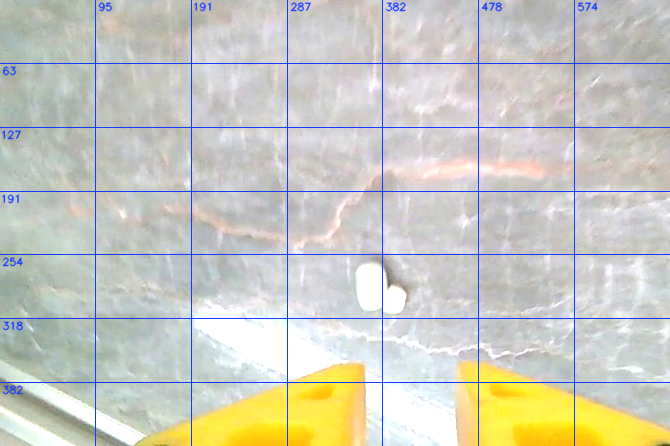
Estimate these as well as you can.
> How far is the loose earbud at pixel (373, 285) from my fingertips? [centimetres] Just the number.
15.6
